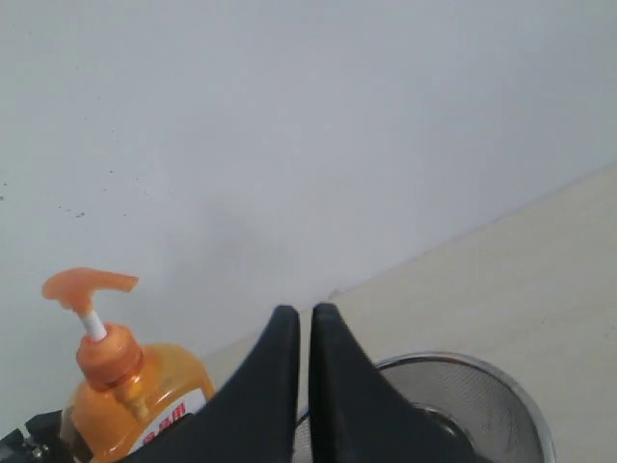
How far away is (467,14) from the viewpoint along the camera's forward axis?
0.556m

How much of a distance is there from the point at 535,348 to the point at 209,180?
0.473 meters

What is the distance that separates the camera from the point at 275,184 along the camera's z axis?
2.247 ft

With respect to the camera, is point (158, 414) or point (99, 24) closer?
point (158, 414)

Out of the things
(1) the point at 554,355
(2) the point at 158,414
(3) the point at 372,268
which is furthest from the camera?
(3) the point at 372,268

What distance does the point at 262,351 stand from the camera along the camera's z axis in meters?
0.092

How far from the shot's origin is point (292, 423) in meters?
0.072

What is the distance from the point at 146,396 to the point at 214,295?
48.2cm

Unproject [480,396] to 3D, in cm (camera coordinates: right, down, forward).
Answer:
(11.6, 12.2, 32.0)

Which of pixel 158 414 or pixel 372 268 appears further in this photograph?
pixel 372 268

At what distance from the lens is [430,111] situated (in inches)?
24.02

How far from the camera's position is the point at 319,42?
59.4cm

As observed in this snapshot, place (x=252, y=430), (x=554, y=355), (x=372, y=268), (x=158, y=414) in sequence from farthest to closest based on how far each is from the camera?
(x=372, y=268), (x=554, y=355), (x=158, y=414), (x=252, y=430)

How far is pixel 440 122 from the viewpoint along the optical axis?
0.613 meters

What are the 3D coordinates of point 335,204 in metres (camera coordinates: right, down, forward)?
(0.041, -0.014, 0.684)

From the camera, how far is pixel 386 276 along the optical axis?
70.3 cm

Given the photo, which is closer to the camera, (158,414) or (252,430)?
(252,430)

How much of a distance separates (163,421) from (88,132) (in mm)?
511

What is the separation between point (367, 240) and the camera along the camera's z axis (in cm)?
70.1

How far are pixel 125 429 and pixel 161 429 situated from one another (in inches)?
0.91

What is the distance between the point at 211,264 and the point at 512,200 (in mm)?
455

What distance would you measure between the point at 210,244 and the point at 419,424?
69.5 cm

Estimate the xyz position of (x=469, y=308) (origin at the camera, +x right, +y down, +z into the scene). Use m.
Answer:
(0.177, 0.103, 0.517)
